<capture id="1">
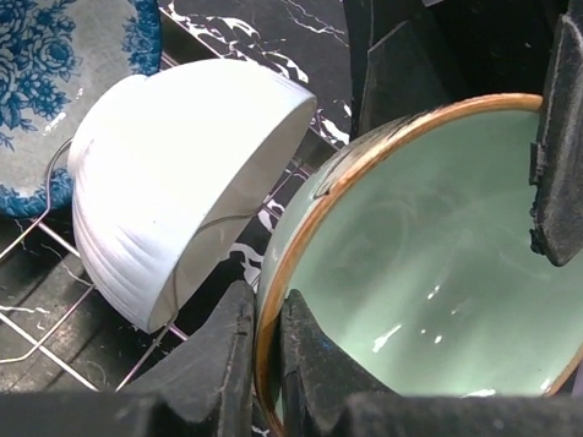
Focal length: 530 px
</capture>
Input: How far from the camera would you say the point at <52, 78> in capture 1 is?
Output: 0.259 meters
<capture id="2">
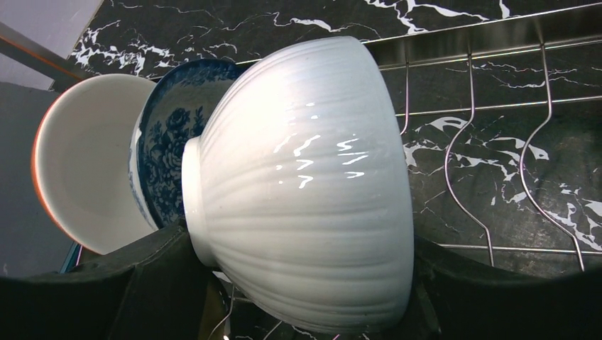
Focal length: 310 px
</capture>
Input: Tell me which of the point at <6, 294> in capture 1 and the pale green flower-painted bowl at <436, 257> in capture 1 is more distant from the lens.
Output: The point at <6, 294> in capture 1
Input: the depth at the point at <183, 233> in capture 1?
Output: 0.158 meters
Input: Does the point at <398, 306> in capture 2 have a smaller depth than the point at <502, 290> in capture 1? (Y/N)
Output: Y
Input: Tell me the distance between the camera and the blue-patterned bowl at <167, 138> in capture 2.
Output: 0.186 meters
